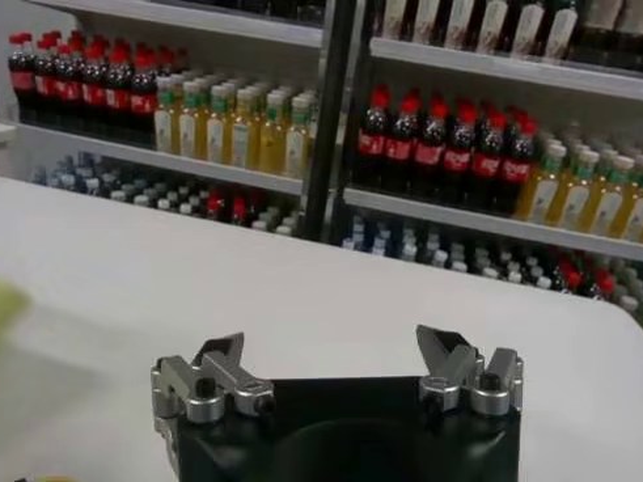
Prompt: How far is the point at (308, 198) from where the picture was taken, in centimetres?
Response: 103.9 centimetres

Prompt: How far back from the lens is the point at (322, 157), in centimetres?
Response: 100.1 centimetres

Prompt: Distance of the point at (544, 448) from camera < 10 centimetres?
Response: no

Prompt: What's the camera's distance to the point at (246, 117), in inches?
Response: 43.9 inches

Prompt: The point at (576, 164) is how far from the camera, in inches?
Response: 39.9 inches

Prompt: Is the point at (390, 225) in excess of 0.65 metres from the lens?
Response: yes

